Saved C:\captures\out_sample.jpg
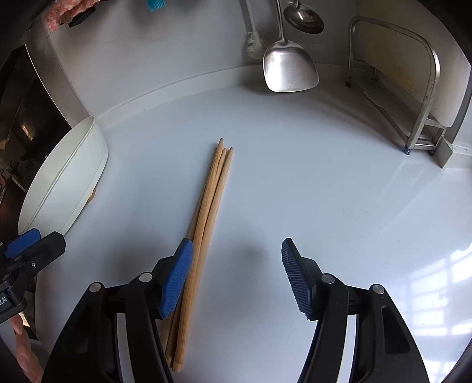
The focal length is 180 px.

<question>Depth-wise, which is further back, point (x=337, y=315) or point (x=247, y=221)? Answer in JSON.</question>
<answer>{"result": "point (x=247, y=221)"}</answer>
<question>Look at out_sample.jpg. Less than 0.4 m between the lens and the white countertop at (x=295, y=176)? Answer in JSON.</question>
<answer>{"result": true}</answer>
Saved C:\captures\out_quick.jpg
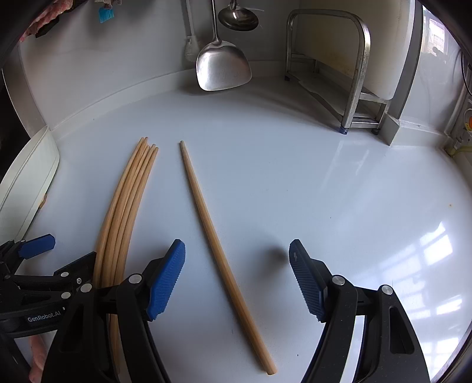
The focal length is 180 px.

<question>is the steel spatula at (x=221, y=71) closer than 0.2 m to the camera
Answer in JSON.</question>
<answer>{"result": false}</answer>
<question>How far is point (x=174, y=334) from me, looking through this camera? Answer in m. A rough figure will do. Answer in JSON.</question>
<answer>{"result_m": 0.09}</answer>
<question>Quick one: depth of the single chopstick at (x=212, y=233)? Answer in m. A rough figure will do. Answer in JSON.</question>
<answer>{"result_m": 0.14}</answer>
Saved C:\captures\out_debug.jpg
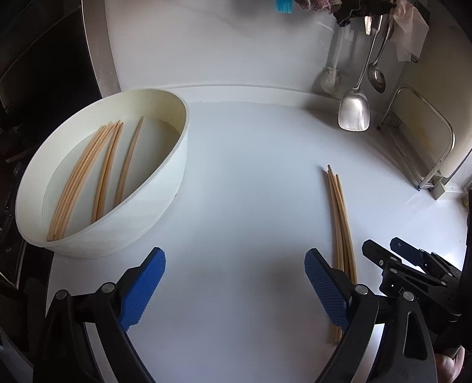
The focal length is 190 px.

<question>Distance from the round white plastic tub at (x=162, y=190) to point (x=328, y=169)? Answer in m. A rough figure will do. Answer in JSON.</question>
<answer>{"result_m": 0.24}</answer>
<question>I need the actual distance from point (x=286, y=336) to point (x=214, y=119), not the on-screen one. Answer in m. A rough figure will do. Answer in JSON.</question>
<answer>{"result_m": 0.35}</answer>
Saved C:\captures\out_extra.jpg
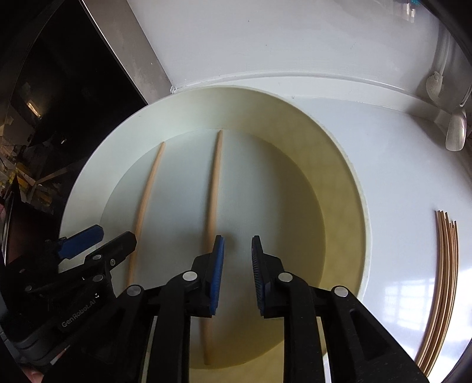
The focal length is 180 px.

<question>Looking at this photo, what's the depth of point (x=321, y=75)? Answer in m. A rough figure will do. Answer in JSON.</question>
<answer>{"result_m": 0.20}</answer>
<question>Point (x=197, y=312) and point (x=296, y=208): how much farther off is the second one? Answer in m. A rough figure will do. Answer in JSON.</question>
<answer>{"result_m": 0.08}</answer>
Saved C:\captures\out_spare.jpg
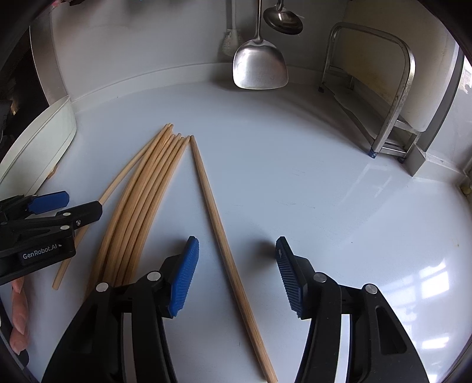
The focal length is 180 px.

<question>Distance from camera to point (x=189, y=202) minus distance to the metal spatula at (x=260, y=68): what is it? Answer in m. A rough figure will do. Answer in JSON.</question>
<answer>{"result_m": -0.09}</answer>
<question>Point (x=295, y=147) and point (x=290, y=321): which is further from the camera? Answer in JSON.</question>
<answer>{"result": "point (x=295, y=147)"}</answer>
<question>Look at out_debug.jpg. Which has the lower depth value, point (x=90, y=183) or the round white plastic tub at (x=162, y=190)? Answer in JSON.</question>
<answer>{"result": "round white plastic tub at (x=162, y=190)"}</answer>
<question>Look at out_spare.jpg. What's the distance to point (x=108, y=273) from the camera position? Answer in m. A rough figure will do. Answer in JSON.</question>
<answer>{"result_m": 0.10}</answer>
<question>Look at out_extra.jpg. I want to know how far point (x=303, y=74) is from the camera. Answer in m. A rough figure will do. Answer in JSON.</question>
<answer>{"result_m": 0.21}</answer>
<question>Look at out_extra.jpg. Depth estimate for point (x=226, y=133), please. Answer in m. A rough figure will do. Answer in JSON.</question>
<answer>{"result_m": 0.20}</answer>
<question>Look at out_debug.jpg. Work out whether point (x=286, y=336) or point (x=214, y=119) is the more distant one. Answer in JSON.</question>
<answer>{"result": "point (x=214, y=119)"}</answer>
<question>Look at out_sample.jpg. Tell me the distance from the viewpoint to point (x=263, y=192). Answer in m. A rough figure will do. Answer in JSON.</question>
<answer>{"result_m": 0.17}</answer>
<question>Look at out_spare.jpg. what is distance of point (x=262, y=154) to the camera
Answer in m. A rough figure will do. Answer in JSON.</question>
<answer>{"result_m": 0.18}</answer>
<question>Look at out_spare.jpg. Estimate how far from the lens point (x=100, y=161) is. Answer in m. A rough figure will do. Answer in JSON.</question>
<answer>{"result_m": 0.18}</answer>
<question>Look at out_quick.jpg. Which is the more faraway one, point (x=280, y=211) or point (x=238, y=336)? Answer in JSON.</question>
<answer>{"result": "point (x=280, y=211)"}</answer>
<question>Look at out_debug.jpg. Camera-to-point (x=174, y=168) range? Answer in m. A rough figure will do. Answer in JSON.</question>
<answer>{"result_m": 0.18}</answer>
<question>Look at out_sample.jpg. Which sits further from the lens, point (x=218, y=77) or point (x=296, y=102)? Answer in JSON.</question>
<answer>{"result": "point (x=218, y=77)"}</answer>
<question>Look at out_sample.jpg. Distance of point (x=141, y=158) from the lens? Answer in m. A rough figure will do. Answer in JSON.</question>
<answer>{"result_m": 0.25}</answer>
